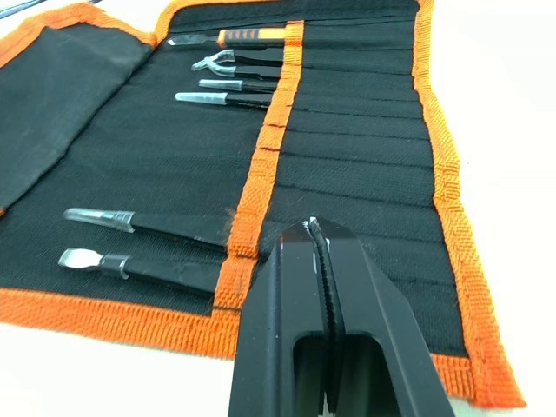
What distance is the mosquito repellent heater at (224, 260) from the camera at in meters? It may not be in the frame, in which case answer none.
none
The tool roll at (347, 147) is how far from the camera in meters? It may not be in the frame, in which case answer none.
0.137
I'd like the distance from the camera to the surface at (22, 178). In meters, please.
0.136
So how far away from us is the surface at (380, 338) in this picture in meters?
0.056
